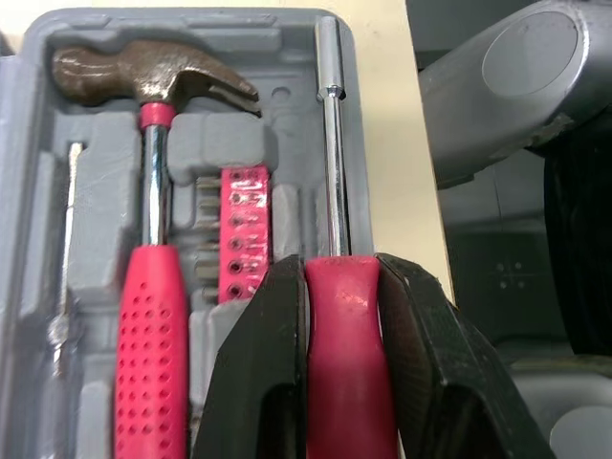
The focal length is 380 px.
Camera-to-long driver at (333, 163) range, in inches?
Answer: About 4.6 inches
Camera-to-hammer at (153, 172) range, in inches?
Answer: About 5.0 inches
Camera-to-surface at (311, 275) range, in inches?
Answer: About 3.5 inches
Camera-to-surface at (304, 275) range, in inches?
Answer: About 3.6 inches
